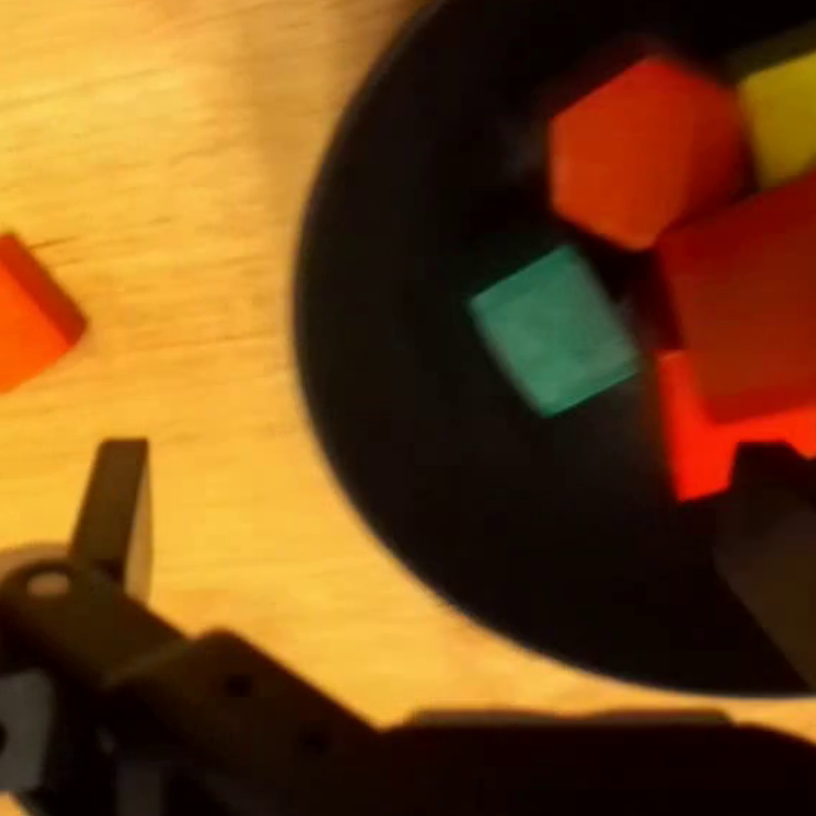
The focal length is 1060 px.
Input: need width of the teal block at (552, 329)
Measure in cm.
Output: approximately 2.7 centimeters
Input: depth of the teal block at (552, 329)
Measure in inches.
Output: approximately 8.8 inches
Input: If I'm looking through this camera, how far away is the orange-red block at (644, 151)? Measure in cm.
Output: approximately 21.1 centimeters
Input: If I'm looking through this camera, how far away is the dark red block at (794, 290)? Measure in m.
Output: approximately 0.191 meters
